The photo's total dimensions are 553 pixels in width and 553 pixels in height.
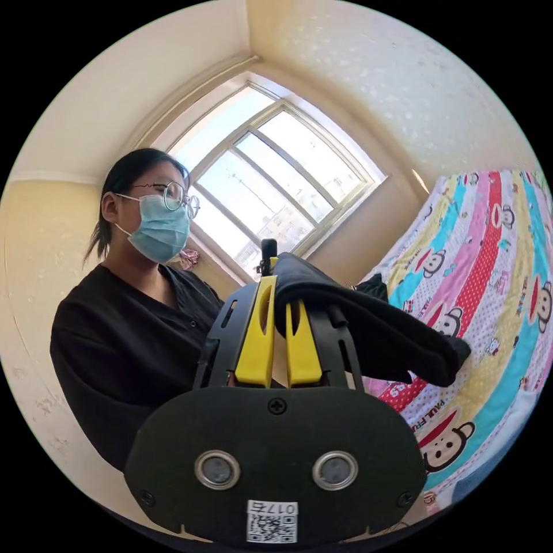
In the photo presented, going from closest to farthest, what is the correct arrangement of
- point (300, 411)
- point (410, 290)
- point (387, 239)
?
point (300, 411), point (410, 290), point (387, 239)

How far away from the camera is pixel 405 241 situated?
2.892ft

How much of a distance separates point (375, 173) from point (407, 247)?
107.0cm

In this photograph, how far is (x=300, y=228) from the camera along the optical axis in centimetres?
157.7

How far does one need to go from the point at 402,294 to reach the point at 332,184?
136.6 centimetres

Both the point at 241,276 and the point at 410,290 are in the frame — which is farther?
the point at 241,276

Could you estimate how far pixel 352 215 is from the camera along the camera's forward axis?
52.46 inches

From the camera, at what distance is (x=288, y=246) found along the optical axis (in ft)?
5.345

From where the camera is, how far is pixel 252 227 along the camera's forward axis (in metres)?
1.572

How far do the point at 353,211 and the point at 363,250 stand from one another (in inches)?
14.88

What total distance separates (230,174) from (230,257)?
88.2 centimetres

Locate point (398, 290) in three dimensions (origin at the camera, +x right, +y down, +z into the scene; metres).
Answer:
(0.665, 0.038, 0.711)

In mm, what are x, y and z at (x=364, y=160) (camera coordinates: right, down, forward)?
(973, -1309, 1272)

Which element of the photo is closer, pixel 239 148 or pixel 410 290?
pixel 410 290

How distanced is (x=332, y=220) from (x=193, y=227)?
4.648ft

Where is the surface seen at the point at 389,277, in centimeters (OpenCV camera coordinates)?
(69.0, -3.2, 82.1)

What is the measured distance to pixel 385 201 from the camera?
1269mm

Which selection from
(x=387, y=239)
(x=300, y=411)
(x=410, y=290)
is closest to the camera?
(x=300, y=411)

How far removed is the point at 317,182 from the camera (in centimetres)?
144.2

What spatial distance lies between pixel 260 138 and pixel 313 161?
2.069 ft

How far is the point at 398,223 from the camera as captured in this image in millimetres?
1294

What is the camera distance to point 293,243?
1.621m

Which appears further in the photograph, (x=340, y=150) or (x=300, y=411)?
(x=340, y=150)
